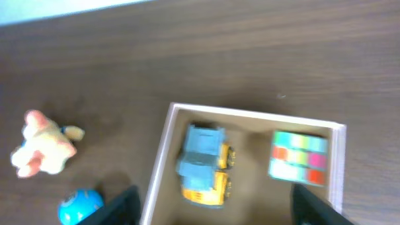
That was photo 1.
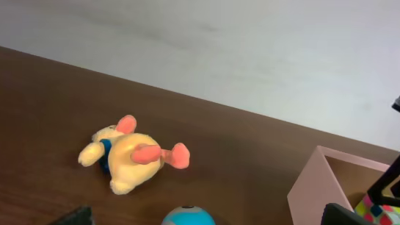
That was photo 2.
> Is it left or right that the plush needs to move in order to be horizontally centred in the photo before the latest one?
right
